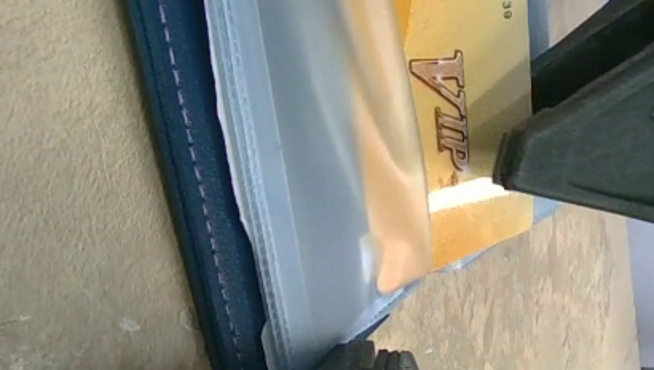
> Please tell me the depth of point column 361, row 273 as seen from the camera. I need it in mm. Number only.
148
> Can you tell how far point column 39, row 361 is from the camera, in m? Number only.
0.092
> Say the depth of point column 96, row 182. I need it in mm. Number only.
102
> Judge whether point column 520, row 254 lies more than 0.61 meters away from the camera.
No
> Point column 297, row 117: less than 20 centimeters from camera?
Yes
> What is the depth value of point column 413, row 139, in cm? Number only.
15.8
